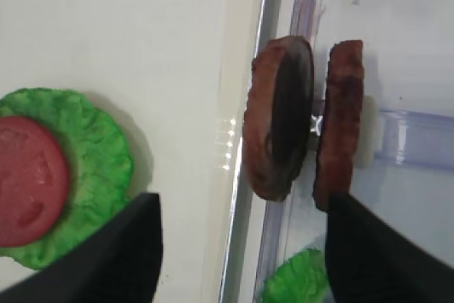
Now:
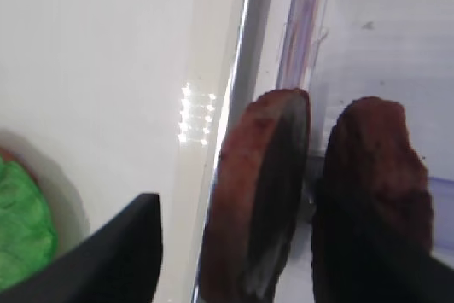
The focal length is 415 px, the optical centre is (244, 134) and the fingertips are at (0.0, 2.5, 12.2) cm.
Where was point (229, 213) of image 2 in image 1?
[259, 100]
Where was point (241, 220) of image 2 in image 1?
[266, 102]
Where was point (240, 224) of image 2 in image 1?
[265, 104]
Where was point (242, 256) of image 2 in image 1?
[268, 123]
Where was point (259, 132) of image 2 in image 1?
[276, 52]
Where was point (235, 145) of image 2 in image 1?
[261, 60]
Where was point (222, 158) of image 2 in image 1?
[253, 70]
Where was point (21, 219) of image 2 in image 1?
[108, 151]
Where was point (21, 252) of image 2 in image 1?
[108, 174]
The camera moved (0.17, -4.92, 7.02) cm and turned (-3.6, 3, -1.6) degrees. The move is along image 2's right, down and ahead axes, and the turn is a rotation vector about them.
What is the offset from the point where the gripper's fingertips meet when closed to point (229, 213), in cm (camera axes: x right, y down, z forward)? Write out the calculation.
In image 1: (259, 100)
Lens distortion: small
Corrected for the turn = (259, 100) rotated by (3.6, -3, 1.6) degrees = (239, 74)
Disparity in y = 74 - 213 = -139 px
Pixels from centre = 74 - 134 = -60 px
Depth = (focal length × move down - pixels from centre × move ahead) / disparity = (415 × (-4.92) - (-60) × 7.02) / (-139) = (-2041.8 - (-421.2)) / (-139) = -1620.6 / (-139) = 11.7 cm
Right of the camera = (x - centre x) × depth / focal length = (229 - 244) × 11.7 / 415 = -0.4 cm
Down from the camera = (y - centre y) × depth / focal length = (213 - 134) × 11.7 / 415 = 2.2 cm
From the fingertips = (right, down, depth) - fingertips = (-0.4, 2.2, 11.7) - (0.0, 2.5, 12.2) = (-0.4, -0.3, -0.5) cm
Between the fingers? yes
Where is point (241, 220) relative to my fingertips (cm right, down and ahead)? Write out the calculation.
In image 1: (266, 102)
Lens distortion: small
Corrected for the turn = (266, 102) rotated by (3.6, -3, 1.6) degrees = (246, 76)
Disparity in y = 76 - 220 = -144 px
Pixels from centre = 76 - 134 = -58 px
Depth = (focal length × move down - pixels from centre × move ahead) / disparity = (415 × (-4.92) - (-58) × 7.02) / (-144) = (-2041.8 - (-407.16)) / (-144) = -1634.64 / (-144) = 11.4 cm
Right of the camera = (x - centre x) × depth / focal length = (241 - 244) × 11.4 / 415 = -0.1 cm
Down from the camera = (y - centre y) × depth / focal length = (220 - 134) × 11.4 / 415 = 2.4 cm
From the fingertips = (right, down, depth) - fingertips = (-0.1, 2.4, 11.4) - (0.0, 2.5, 12.2) = (-0.1, -0.1, -0.8) cm
Between the fingers? yes
